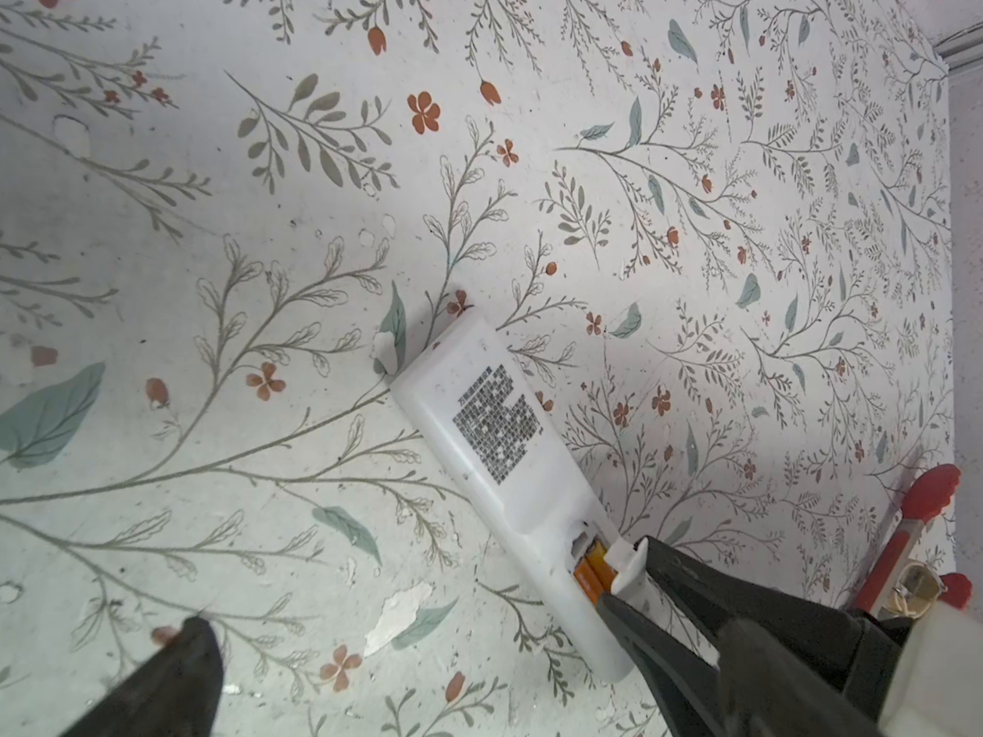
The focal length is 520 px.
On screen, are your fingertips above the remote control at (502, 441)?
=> no
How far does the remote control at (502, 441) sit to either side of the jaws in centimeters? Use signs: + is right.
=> +1.3
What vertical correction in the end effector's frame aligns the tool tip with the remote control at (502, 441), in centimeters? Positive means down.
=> +4.0
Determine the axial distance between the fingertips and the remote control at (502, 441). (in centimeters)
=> 11.8
